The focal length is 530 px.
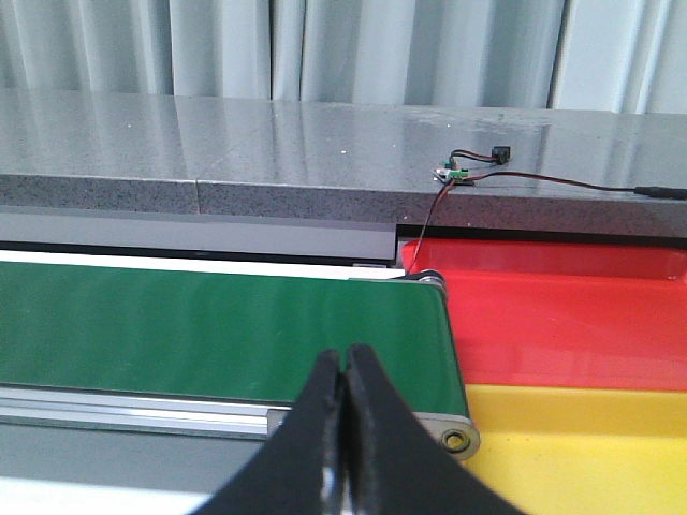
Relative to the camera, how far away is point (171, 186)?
571 mm

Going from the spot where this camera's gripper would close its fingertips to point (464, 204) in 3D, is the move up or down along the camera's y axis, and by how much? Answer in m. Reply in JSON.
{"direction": "up", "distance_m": 0.075}

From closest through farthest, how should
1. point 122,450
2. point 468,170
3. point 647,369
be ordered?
point 122,450 < point 647,369 < point 468,170

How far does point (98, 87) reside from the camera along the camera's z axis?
3.706 feet

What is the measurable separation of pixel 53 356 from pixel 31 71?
1.02m

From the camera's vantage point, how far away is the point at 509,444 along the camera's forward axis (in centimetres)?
35.7

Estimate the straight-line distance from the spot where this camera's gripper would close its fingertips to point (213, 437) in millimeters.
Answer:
223

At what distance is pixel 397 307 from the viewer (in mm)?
386

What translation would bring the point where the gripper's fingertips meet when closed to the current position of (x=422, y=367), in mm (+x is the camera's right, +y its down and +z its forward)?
(47, 43, 207)

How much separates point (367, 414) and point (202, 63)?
1135mm

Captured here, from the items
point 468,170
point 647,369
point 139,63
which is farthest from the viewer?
point 139,63

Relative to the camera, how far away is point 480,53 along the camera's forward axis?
1.05 m

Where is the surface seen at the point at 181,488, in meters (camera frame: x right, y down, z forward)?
(-0.096, 0.148, 0.323)

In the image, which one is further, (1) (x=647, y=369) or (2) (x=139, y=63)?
(2) (x=139, y=63)

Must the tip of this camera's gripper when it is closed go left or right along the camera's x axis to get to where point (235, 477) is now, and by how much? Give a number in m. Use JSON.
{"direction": "left", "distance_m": 0.017}

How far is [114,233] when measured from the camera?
610 millimetres

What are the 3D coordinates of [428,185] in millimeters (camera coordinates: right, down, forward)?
(98, -66, 579)

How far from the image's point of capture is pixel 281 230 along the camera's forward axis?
0.60 m

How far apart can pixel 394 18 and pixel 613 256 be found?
67.4cm

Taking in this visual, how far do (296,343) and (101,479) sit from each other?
14.4cm

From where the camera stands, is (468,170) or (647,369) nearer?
(647,369)

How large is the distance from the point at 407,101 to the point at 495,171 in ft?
1.69

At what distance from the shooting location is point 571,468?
339mm

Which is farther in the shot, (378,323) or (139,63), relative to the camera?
(139,63)

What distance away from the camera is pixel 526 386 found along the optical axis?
0.37m

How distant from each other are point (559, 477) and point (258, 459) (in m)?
0.32

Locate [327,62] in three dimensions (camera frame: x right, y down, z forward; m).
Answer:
(-0.024, -0.371, 1.079)
